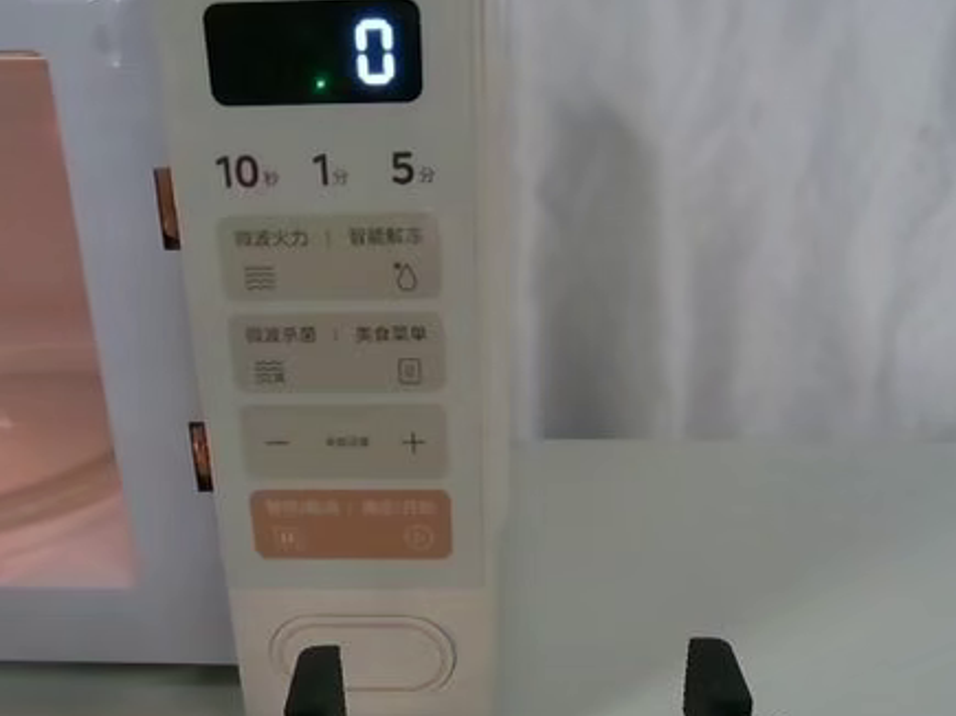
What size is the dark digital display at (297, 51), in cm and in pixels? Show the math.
Real size ≈ 5.2 cm
Edge pixels: (207, 54), (421, 49)
Size in pixels = √((421 - 207)² + (54 - 49)²) = 214 px
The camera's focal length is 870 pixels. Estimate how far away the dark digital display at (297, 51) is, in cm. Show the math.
Depth = focal length × real size / size in pixels = 870 × 5.2 / 214 = 21.1 cm
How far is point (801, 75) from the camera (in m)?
0.525
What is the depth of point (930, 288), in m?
0.564
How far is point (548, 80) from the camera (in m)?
0.539
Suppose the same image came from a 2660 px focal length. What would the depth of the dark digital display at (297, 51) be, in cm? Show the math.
Depth = focal length × real size / size in pixels = 2660 × 5.2 / 214 = 64.6 cm
